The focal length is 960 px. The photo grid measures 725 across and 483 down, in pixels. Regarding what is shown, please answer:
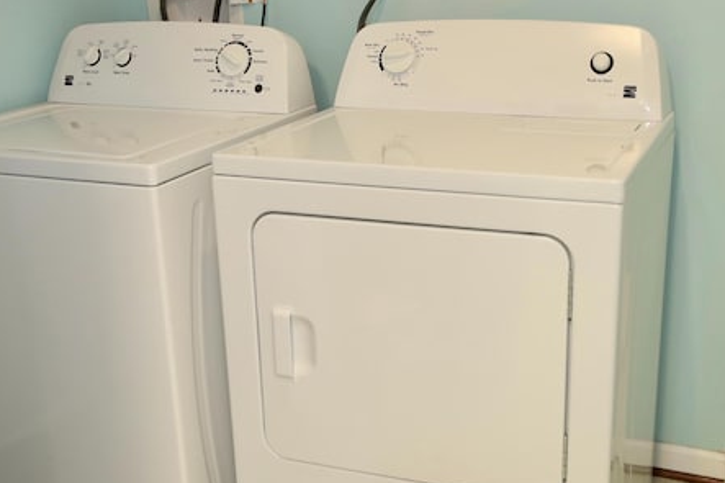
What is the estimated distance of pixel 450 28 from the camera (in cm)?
204

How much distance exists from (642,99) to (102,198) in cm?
104

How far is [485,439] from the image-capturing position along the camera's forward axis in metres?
1.59

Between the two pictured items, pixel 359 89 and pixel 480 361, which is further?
pixel 359 89

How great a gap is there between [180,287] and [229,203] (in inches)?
7.7

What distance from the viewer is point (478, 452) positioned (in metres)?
1.60

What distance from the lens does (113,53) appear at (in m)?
2.28

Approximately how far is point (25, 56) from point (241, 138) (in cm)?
71

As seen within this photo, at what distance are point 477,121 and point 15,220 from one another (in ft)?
2.92

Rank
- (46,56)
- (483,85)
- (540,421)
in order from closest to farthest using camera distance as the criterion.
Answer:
(540,421), (483,85), (46,56)

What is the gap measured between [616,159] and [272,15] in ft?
3.74

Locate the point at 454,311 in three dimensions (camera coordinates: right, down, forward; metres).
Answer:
(0.15, 0.11, 1.54)

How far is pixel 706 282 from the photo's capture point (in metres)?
2.09

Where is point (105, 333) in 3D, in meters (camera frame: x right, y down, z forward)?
(-0.47, 0.17, 1.78)

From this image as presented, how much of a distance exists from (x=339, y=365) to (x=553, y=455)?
0.39 meters

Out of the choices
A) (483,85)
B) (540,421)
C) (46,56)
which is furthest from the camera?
(46,56)

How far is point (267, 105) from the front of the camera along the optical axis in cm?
213

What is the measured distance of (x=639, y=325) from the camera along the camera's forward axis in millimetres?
1735

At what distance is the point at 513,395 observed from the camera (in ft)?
5.07

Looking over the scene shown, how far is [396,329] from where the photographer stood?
159 cm

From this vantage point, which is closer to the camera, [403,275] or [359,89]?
[403,275]

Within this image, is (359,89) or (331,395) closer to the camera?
(331,395)

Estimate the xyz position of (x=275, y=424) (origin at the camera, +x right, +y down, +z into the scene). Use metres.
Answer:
(-0.16, 0.34, 1.76)
